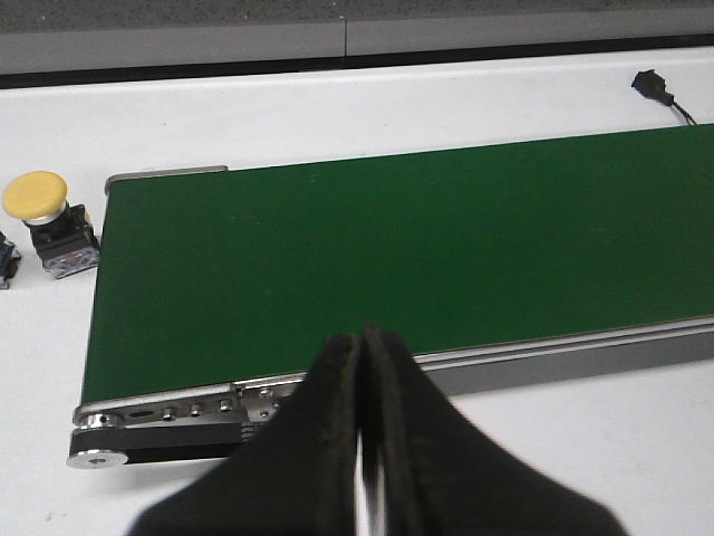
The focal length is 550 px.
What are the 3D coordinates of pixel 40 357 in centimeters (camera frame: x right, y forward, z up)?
(-20.9, 36.3, -7.5)

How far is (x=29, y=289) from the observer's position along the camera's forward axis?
0.392 m

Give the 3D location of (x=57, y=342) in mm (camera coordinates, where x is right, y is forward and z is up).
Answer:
(-201, 370, -66)

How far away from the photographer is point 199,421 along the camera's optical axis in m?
0.296

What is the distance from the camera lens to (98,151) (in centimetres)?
47.0

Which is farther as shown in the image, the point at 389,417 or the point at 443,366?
the point at 443,366

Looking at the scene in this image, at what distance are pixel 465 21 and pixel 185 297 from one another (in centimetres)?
37.9

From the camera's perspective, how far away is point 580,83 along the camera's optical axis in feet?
1.790

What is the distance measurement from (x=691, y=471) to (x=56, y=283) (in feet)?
1.435

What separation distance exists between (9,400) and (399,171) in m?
0.290

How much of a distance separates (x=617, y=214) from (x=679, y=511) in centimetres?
18.1

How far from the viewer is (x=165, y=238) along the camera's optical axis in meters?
0.338

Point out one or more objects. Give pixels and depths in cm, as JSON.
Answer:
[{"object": "yellow button", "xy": [39, 200], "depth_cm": 34.5}, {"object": "white worktop", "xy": [534, 101], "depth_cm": 52.8}, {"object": "roller", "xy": [100, 423], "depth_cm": 27.2}, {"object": "small black plug", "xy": [650, 84], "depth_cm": 53.2}]

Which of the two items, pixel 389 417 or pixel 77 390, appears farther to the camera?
pixel 77 390

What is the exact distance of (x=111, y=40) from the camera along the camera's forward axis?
494 millimetres

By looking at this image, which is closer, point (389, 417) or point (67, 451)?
point (389, 417)

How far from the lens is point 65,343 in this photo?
369mm

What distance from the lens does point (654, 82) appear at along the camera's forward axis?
531 millimetres
